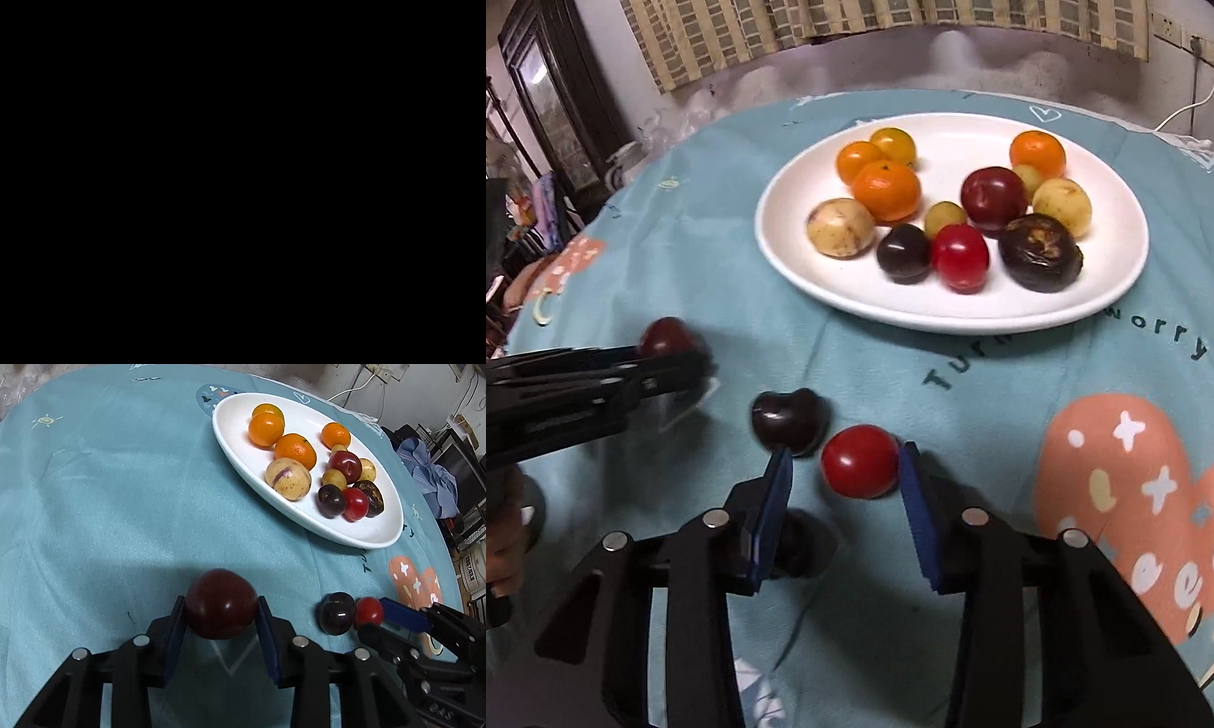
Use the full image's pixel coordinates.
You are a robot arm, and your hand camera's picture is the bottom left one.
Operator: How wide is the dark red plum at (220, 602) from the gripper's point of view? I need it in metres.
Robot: 0.038 metres, roughly.
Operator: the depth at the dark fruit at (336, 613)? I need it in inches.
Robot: Somewhere near 4.9 inches.
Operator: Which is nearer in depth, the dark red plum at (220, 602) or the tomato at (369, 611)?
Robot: the dark red plum
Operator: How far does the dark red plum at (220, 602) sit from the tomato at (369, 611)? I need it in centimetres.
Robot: approx 12.1 centimetres
